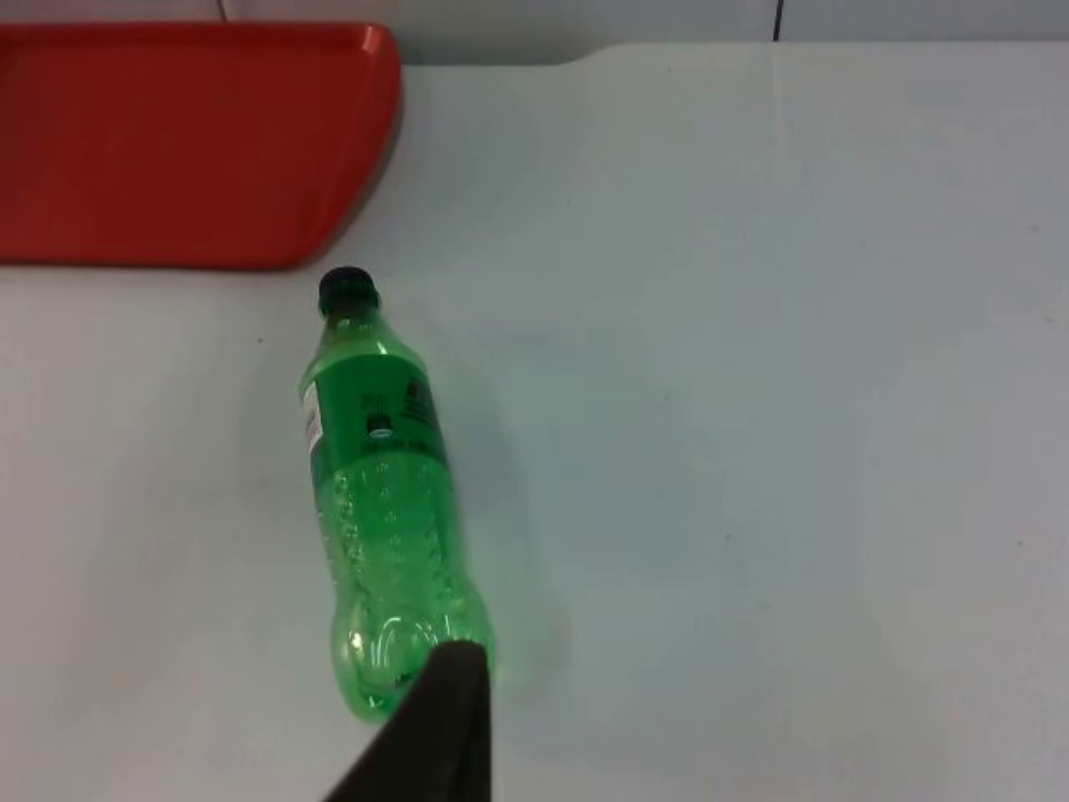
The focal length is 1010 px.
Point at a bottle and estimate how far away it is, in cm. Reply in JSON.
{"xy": [406, 593], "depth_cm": 37.1}
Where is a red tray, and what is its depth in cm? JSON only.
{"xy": [184, 146], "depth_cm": 67.5}
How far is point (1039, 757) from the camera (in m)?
0.391
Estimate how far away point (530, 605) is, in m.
0.445
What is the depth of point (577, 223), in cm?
61.0
